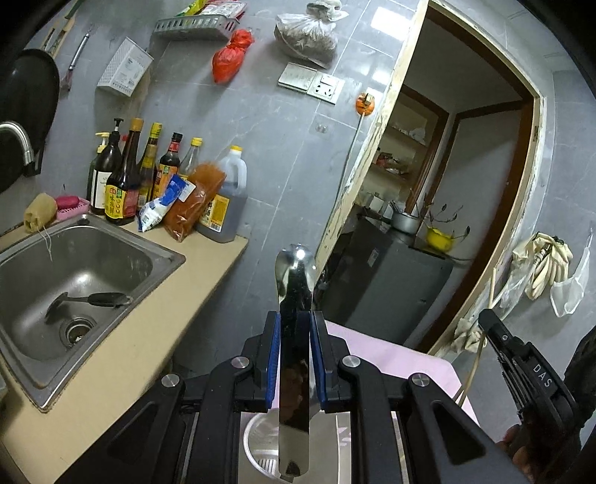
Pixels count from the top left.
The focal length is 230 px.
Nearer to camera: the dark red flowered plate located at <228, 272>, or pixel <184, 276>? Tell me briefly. I can't spot any dark red flowered plate.
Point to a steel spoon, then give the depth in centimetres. <294, 298>, 11.4 cm
